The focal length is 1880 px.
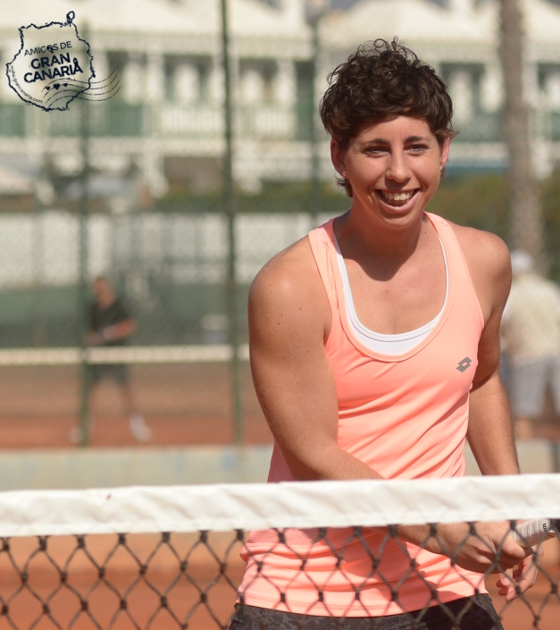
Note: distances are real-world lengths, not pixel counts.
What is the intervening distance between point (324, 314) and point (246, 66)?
371 inches

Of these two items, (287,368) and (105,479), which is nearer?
(287,368)

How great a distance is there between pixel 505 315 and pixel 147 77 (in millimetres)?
3495

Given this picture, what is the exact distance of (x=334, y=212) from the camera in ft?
44.6

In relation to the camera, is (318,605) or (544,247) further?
(544,247)

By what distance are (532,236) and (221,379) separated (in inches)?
114

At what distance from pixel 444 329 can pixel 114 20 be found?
14009 mm

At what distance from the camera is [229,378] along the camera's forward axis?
13.7 m

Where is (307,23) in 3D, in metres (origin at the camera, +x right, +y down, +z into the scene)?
(0.19, -2.00, 12.88)

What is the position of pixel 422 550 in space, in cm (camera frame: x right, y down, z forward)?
(29, 48, 387)

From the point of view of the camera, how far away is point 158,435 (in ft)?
58.1

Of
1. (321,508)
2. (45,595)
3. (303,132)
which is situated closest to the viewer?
(321,508)

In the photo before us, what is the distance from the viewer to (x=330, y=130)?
4.04m

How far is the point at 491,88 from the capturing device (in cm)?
1458

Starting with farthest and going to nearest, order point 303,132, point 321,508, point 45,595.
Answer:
point 303,132, point 45,595, point 321,508

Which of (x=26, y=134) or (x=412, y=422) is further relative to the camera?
(x=26, y=134)

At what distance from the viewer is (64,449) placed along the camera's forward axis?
510 inches

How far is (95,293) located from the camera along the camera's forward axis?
50.4 ft

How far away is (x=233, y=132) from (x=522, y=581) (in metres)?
8.36

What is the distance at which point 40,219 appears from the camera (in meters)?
15.7

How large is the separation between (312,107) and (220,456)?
271 centimetres

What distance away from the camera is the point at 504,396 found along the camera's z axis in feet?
14.9

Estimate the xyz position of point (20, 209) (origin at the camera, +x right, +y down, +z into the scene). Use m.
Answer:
(-2.18, -0.88, 15.72)
